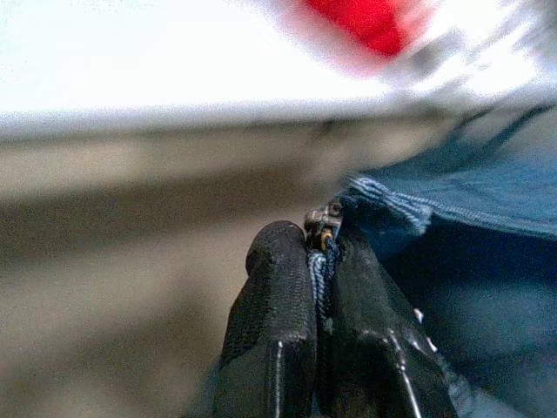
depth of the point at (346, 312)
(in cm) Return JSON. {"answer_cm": 6.2}
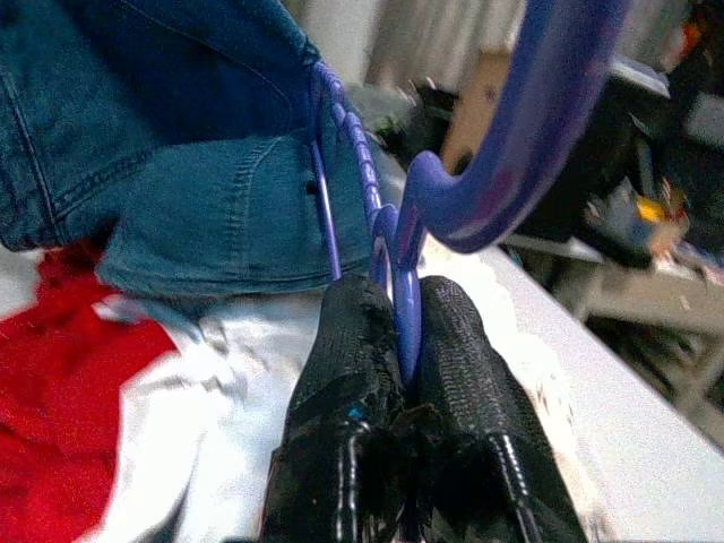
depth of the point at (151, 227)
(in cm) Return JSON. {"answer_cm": 24.4}
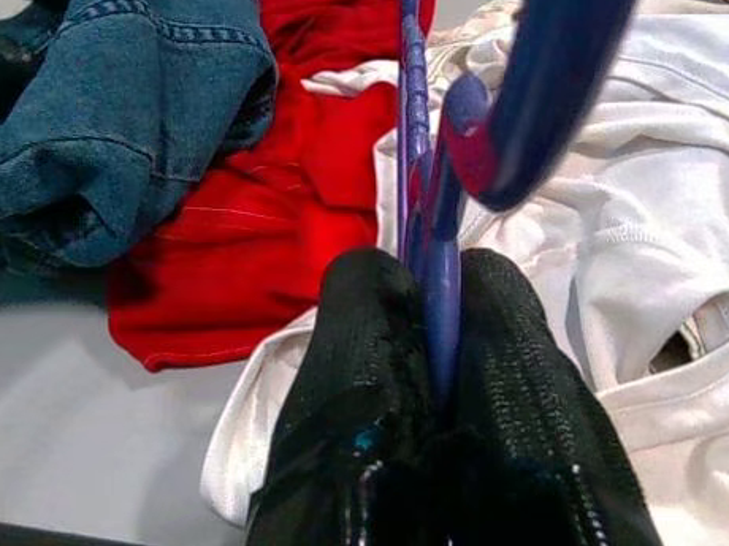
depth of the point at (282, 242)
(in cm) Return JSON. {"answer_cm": 25.4}
